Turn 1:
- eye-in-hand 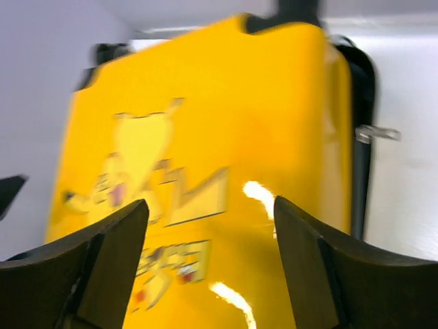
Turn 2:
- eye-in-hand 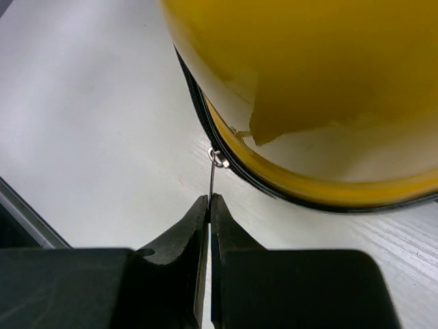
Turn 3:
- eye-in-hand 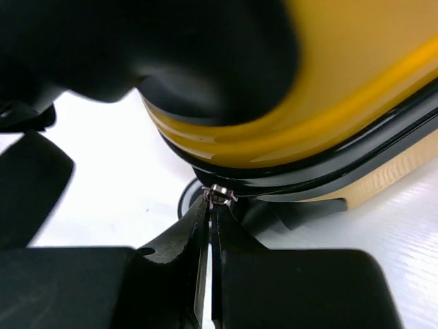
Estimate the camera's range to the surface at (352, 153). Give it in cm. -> 12.3
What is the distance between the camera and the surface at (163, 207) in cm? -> 28.4
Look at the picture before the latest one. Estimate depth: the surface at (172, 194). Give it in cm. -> 26.8
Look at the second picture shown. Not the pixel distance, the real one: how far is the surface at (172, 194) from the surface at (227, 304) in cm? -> 24.5
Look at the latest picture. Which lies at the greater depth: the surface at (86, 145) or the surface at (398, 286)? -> surface at (86, 145)
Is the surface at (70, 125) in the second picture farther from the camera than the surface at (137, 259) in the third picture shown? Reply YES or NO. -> YES.
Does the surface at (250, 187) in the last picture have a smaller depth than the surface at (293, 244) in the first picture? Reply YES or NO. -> NO.
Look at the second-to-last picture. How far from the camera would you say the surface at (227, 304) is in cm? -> 2.8
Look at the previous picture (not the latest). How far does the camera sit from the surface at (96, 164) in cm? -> 30.6
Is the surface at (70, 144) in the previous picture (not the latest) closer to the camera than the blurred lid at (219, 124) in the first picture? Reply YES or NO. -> NO.
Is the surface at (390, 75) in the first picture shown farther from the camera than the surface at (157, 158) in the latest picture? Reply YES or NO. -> YES.
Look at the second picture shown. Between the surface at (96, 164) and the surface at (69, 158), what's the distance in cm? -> 4.3
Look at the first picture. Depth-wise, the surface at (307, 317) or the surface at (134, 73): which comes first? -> surface at (307, 317)
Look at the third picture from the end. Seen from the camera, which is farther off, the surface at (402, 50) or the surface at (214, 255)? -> surface at (402, 50)
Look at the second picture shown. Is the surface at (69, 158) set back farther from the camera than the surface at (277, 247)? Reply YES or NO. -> YES.
